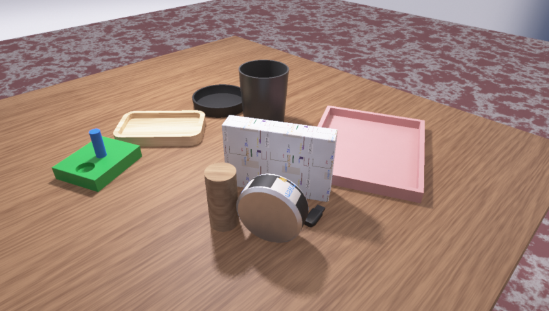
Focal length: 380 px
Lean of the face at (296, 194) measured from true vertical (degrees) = 47
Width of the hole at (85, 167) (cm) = 3
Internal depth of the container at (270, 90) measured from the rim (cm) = 11
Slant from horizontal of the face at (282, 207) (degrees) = 90
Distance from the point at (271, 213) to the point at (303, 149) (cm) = 10
